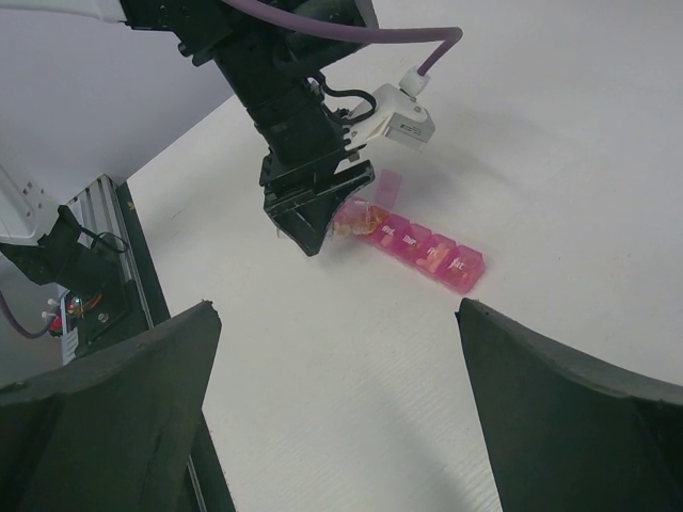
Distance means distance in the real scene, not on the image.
What is the direct line distance between pixel column 174, row 60 and pixel column 569, row 222? Roughly is fine. Don't use digits.

Twenty-nine inches

Please compute the straight-line distance between pixel column 429, row 323 and pixel column 469, row 354. Roughly is fine. Don't use digits.

Nine inches

In this photo, does pixel column 174, row 60 lie less than 50 inches from the point the shot was taken from? Return a boolean.

True

distance camera pixel column 235, row 32
Roughly is fine. Don't use digits.

Eleven inches

Pixel column 429, row 323: less than 7 inches from camera? Return a boolean.

False

